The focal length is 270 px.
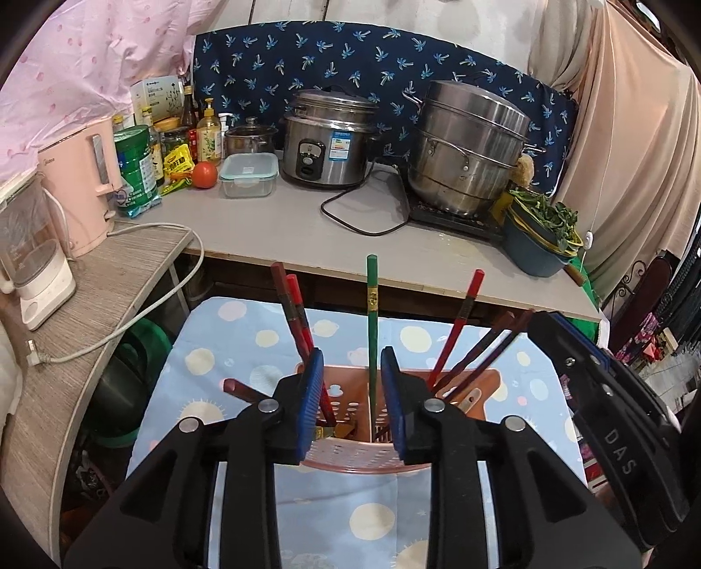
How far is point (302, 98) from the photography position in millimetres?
553

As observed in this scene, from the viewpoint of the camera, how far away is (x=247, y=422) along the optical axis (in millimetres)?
67

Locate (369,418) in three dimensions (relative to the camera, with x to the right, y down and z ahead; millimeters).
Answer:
(17, 124, 226)

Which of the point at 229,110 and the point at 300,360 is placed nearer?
the point at 300,360

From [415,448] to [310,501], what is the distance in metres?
0.27

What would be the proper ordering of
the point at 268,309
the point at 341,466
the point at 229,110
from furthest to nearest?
the point at 229,110 > the point at 268,309 > the point at 341,466

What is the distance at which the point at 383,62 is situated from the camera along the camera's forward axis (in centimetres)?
64.7

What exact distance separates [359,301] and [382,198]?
0.33m

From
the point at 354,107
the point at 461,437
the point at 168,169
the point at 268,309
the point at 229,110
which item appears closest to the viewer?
the point at 461,437

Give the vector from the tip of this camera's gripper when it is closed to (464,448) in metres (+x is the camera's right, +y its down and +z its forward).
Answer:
(0.030, 0.009, -0.073)

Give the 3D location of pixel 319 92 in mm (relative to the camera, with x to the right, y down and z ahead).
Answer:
(-82, -490, 560)

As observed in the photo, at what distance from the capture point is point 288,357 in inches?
14.56

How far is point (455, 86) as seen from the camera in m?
0.45

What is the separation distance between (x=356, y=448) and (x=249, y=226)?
18.82 inches

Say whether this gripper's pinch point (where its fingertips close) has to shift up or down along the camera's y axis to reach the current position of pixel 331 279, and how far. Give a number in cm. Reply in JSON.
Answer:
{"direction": "up", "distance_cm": 4.4}

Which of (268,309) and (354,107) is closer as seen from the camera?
(268,309)

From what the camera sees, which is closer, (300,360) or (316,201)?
(300,360)

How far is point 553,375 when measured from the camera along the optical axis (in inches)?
15.82

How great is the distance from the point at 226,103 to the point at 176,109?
20.1 centimetres

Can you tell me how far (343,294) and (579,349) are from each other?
47.7 cm

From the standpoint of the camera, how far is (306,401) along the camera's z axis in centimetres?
8.3

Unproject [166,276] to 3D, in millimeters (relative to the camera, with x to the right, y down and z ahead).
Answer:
(-381, -15, 461)

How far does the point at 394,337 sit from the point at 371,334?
24.1cm

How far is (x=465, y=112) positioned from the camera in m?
0.46

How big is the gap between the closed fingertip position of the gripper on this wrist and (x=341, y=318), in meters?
0.31

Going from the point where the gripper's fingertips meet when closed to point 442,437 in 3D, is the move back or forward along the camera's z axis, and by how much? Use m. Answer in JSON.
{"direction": "back", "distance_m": 0.068}

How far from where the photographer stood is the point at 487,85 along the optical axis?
0.65 metres
